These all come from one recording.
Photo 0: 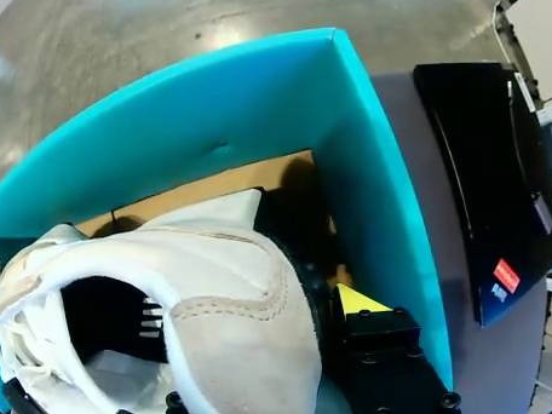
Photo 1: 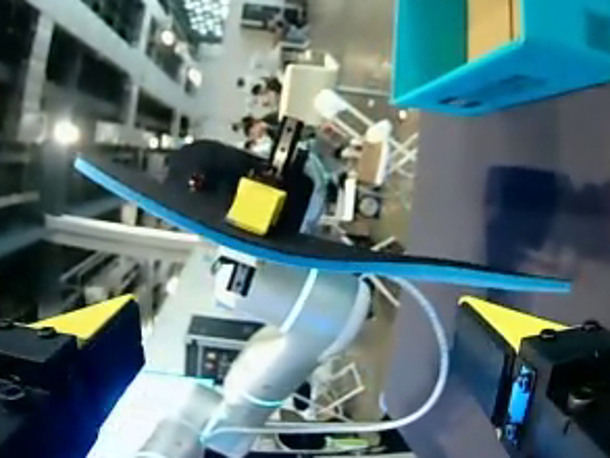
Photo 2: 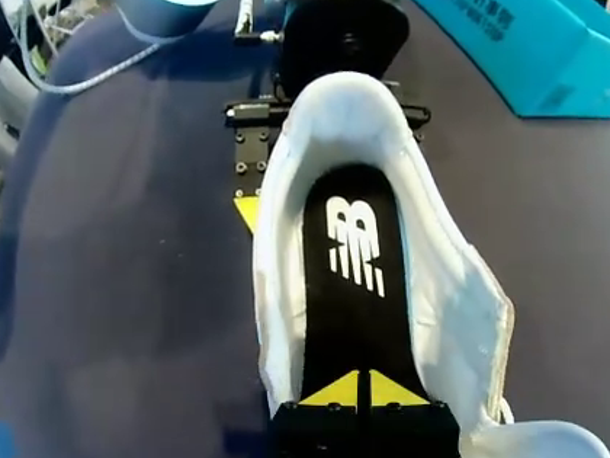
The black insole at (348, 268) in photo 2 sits 16.4 centimetres from the camera.
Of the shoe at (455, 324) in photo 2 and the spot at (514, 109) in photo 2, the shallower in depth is the shoe at (455, 324) in photo 2.
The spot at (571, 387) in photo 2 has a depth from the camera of 15.2 centimetres.
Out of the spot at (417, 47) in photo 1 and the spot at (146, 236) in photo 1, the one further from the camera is the spot at (146, 236) in photo 1.
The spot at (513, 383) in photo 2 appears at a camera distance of 16.2 centimetres.
